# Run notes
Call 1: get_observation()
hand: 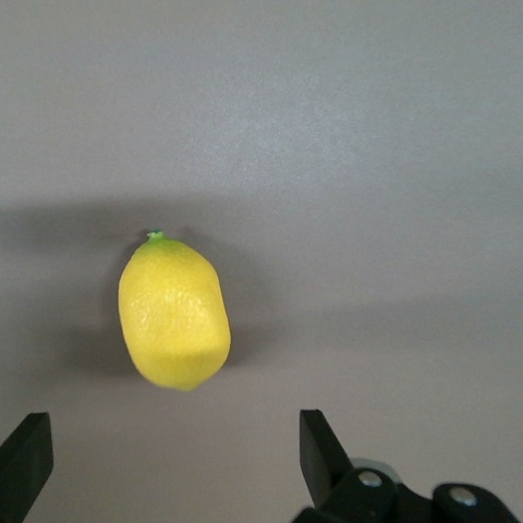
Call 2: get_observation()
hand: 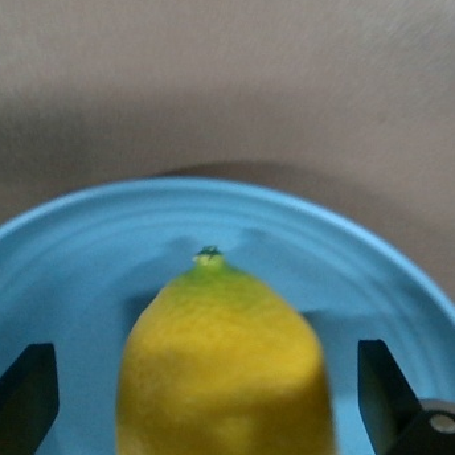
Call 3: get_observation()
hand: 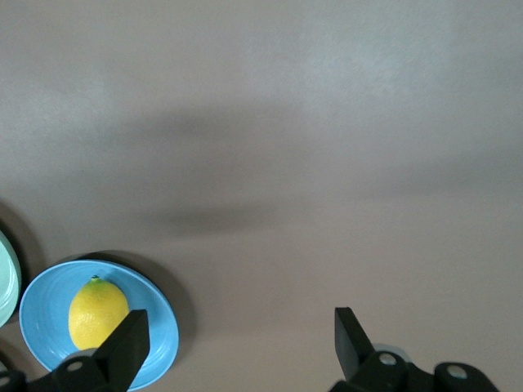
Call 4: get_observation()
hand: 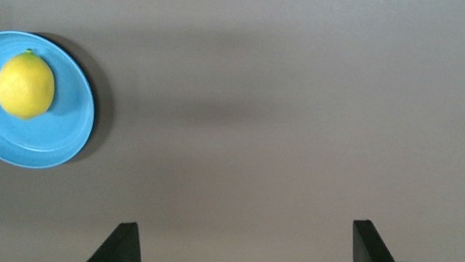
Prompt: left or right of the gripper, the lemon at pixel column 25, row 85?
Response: Left

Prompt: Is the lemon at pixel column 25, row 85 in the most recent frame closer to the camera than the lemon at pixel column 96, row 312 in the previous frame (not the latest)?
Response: Nope

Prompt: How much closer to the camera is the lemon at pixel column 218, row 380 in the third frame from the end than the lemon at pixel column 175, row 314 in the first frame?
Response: 9.5 centimetres

